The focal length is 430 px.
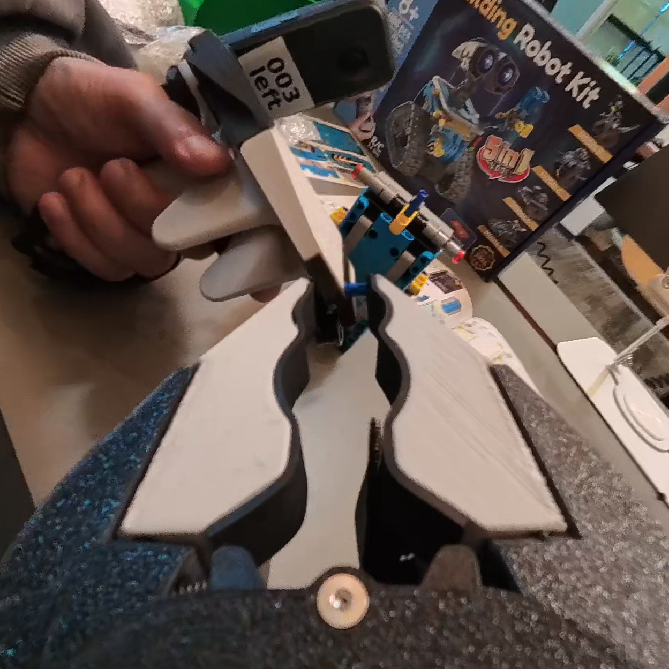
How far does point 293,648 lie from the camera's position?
48mm

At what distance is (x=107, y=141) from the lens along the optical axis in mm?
190

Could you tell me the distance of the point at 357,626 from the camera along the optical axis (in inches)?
1.99

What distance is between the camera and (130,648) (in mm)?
49

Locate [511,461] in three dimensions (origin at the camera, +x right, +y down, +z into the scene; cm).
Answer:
(3.0, 2.1, 7.3)

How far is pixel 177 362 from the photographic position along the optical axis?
0.241 metres

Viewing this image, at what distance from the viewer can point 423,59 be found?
483mm

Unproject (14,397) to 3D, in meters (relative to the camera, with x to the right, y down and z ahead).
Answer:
(-0.136, 0.027, 0.191)

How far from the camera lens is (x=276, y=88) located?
0.232 meters

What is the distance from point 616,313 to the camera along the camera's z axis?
3038 millimetres

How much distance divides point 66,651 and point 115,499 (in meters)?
0.020

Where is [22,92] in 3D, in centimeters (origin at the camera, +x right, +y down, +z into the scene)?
(-13.9, -10.9, 19.6)

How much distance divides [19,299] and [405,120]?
1.511 feet

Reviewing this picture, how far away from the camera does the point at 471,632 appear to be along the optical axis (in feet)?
0.161
